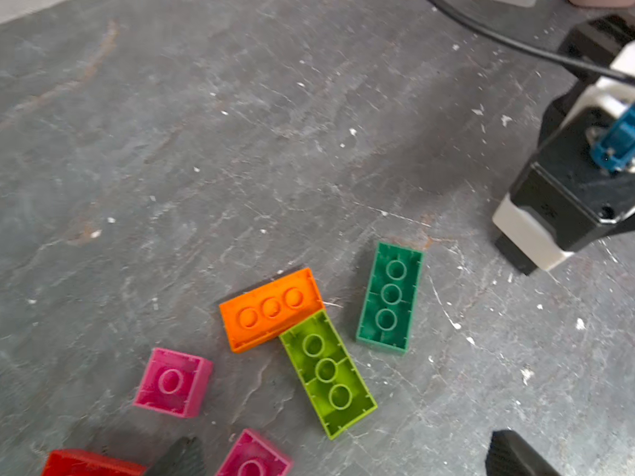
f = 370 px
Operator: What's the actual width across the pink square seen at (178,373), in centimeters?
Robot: About 3.7 cm
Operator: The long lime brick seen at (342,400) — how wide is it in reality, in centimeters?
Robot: About 3.2 cm
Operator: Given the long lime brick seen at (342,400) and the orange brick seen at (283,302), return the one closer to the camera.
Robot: The long lime brick
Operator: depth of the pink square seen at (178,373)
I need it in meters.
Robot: About 0.218 m
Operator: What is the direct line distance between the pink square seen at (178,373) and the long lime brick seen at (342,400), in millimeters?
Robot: About 99 mm
